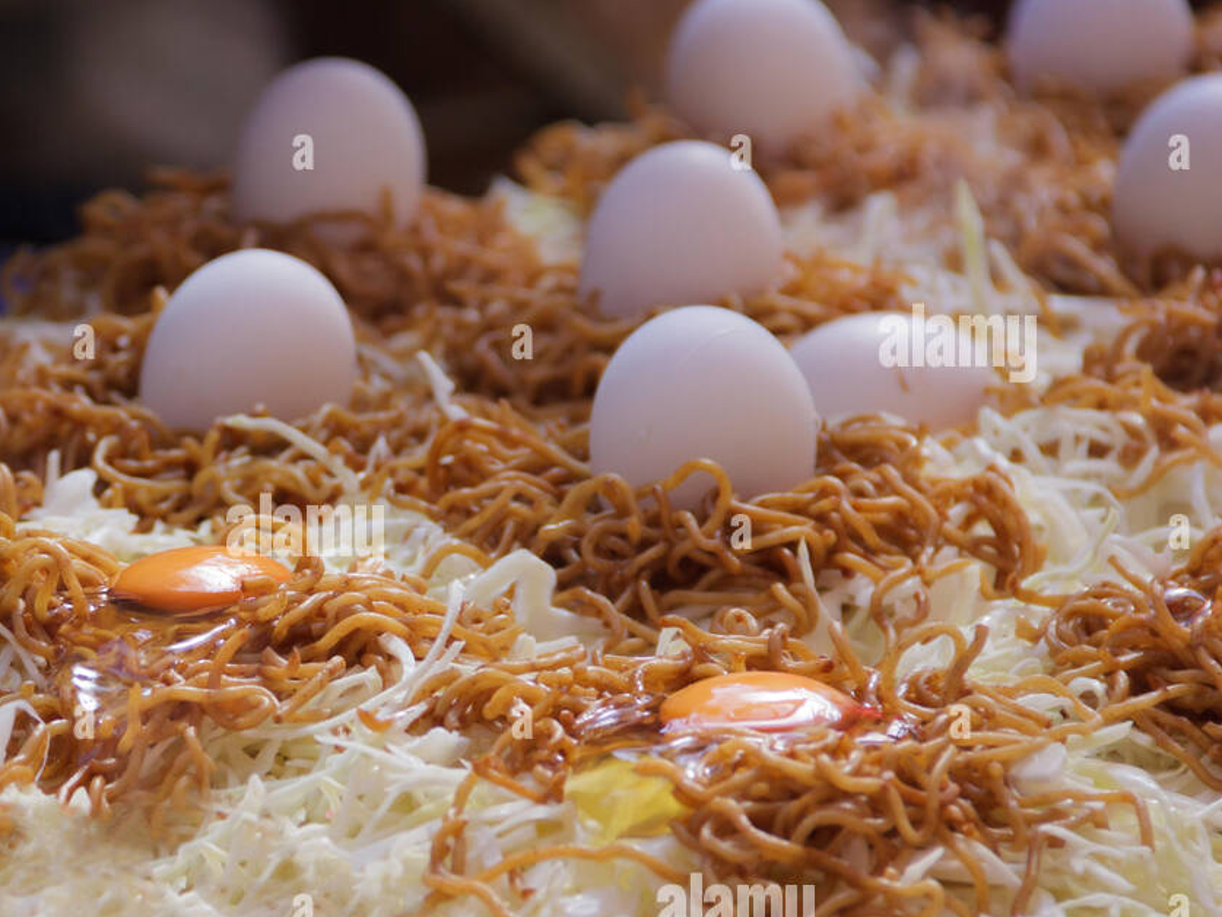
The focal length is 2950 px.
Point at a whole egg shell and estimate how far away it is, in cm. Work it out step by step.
Position in the image: (248, 342)
Edges: (140, 370), (349, 317)
Size in the image = √((349 - 140)² + (370 - 317)²) = 216 px
Physical size ≈ 4.9 cm
Distance = focal length · physical size / size in the image = 2950 · 4.9 / 216 = 66.9 cm
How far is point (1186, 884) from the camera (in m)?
0.515
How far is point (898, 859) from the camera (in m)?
0.506
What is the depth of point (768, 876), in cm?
50.8
